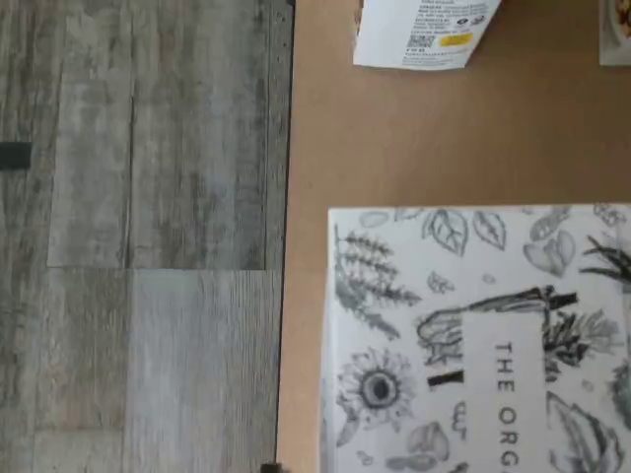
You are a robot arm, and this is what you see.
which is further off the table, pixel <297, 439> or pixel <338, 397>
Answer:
pixel <338, 397>
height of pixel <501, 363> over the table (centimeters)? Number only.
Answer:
18.7
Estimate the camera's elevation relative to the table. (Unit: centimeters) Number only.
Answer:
29.8
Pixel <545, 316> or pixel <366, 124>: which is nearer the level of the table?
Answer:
pixel <366, 124>
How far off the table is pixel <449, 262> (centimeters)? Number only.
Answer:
18.5
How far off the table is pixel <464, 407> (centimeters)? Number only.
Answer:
18.7
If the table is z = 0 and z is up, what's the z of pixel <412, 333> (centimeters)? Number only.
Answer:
18.5
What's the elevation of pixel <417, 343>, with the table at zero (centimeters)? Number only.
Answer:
18.5
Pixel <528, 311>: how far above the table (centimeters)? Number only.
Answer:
18.6
